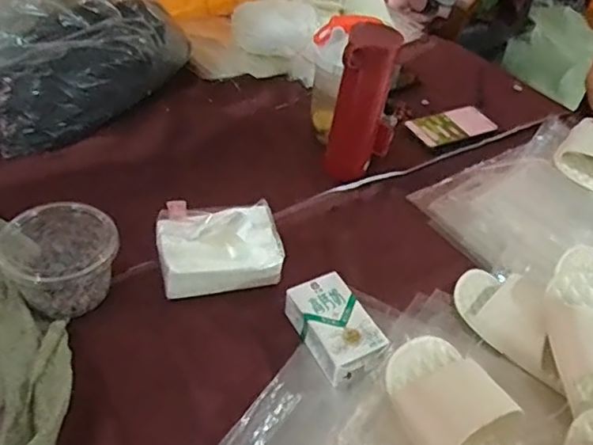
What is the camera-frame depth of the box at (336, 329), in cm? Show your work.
Edges: (306, 281), (366, 372)
Physical span across the view ≈ 11.7 cm
Span in the image = √((366 − 306)² + (372 − 281)²) = 109 px
Focal length ≈ 580 px
Depth = focal length × physical span ÷ span in the image = 580 × 11.7 ÷ 109 = 62.3 cm
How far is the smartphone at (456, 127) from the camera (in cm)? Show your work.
Edges: (404, 123), (497, 127)
Physical span across the view ≈ 15.3 cm
Span in the image = √((497 − 404)² + (127 − 123)²) = 93 px
Depth = focal length × physical span ÷ span in the image = 580 × 15.3 ÷ 93 = 95.4 cm
